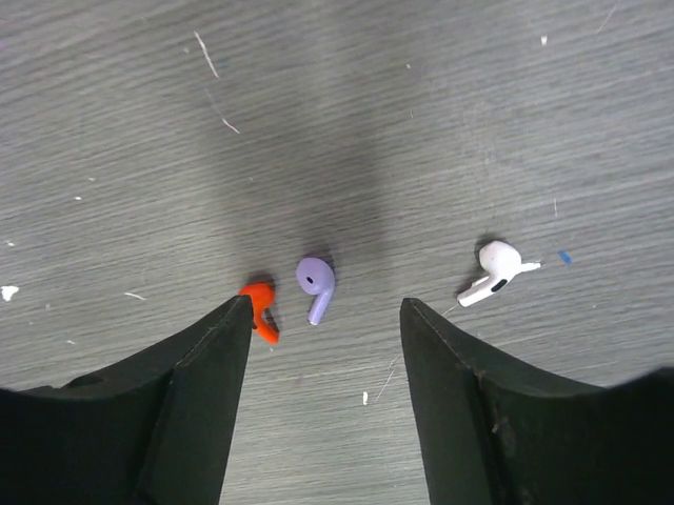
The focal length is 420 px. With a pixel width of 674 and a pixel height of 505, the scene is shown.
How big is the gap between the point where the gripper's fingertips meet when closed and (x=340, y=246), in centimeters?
3.8

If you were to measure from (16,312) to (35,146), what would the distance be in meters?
0.09

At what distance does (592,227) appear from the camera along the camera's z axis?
168 mm

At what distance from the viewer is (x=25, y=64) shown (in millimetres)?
160

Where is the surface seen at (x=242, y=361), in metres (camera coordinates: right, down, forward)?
(-0.029, 0.035, 0.137)

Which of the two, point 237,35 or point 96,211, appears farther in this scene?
point 96,211

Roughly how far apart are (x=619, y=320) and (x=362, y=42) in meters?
0.16

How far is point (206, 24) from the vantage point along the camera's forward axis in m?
0.15

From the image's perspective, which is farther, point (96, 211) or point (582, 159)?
point (96, 211)

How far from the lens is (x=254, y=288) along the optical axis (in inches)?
7.13

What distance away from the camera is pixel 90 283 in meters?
0.20

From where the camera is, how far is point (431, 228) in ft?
0.57

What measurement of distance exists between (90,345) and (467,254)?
190 mm

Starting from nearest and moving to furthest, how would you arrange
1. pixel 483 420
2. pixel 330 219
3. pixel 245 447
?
1. pixel 483 420
2. pixel 330 219
3. pixel 245 447

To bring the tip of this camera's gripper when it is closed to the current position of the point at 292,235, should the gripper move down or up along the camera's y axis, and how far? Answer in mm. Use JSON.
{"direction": "up", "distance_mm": 27}

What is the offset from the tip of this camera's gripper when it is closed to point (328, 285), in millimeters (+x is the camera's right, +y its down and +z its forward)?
(1, -6, 29)

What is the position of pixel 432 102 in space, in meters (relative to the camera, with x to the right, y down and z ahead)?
(0.038, -0.058, 0.155)

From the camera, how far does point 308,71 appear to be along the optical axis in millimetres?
154

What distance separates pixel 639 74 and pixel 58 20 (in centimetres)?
21.3

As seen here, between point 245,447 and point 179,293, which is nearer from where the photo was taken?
point 179,293

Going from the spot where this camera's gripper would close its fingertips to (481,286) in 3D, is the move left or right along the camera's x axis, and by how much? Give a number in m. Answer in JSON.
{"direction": "right", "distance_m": 0.065}

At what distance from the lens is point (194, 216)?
0.18 meters

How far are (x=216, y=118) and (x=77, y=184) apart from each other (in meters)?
0.07

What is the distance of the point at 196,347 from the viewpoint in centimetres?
9.6

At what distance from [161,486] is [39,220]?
0.16m

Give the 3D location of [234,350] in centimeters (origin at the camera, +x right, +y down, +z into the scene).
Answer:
(-2.9, 2.8, 12.5)

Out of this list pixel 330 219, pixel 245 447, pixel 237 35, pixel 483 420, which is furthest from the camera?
pixel 245 447
